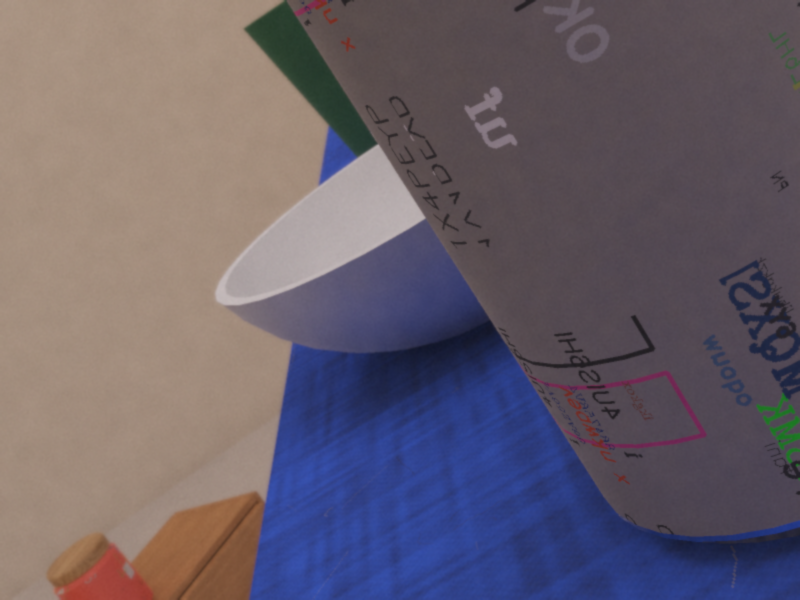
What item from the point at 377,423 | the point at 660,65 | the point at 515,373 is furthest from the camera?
the point at 377,423

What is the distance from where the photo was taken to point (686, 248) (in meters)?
0.13

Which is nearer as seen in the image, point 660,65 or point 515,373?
point 660,65

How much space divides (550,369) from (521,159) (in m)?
0.03

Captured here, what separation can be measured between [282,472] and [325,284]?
51 millimetres

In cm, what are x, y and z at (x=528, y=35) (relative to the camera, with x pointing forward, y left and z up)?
(12.6, -1.4, 2.8)

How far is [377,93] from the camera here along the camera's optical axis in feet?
0.47

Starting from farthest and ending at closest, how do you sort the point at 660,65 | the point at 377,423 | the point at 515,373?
the point at 377,423, the point at 515,373, the point at 660,65

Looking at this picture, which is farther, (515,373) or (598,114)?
(515,373)

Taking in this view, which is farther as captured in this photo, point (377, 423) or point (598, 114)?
point (377, 423)

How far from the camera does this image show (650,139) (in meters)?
0.13

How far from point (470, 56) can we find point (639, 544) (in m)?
0.08

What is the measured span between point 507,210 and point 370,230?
0.21 m

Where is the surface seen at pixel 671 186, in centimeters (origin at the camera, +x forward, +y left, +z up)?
(13.0, -3.0, 1.2)

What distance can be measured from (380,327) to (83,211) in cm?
293.5

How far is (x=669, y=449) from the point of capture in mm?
147

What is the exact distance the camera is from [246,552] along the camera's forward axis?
4.565 ft

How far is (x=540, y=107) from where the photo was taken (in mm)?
129

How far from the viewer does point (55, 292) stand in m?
3.10

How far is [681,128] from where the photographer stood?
12.8 cm

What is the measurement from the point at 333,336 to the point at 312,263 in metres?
0.07

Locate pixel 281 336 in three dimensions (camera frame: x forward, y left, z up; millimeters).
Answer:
(284, 28, -9)

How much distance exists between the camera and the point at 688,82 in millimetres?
126
